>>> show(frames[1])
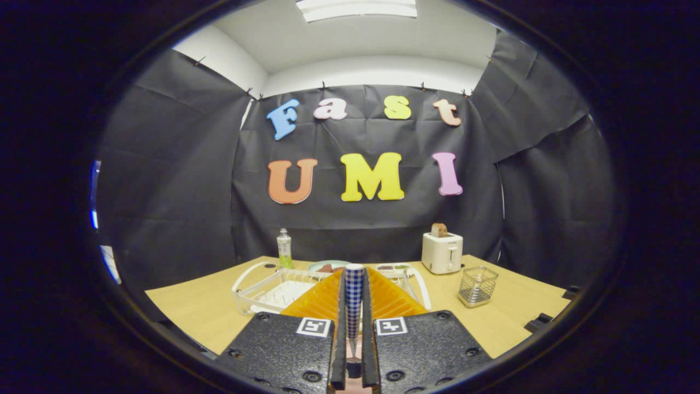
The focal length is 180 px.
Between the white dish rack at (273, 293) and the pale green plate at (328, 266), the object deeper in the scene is the pale green plate.
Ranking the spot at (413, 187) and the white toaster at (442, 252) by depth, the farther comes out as the spot at (413, 187).
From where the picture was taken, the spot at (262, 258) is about 34 inches away.
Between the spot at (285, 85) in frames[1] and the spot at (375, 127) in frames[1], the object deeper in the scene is the spot at (285, 85) in frames[1].
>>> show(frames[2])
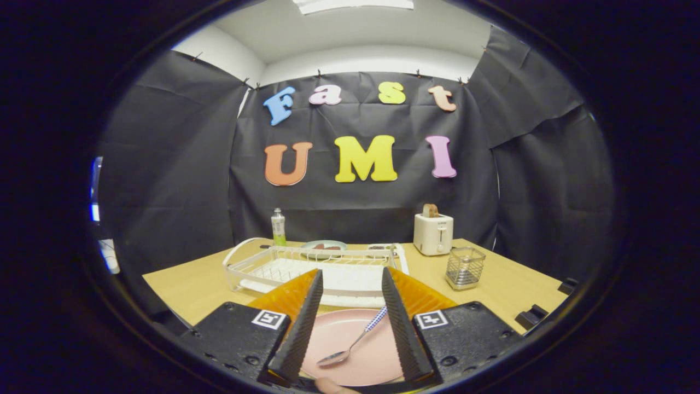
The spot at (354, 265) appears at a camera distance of 21 inches.
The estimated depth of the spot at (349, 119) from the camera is 39 inches.
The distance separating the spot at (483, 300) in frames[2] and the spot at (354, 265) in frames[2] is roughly 16 inches.
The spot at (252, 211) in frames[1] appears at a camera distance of 37 inches.
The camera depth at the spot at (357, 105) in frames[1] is 41 inches.
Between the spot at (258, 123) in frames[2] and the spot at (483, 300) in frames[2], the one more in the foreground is the spot at (483, 300) in frames[2].
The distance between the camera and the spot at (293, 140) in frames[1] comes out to 40 inches.
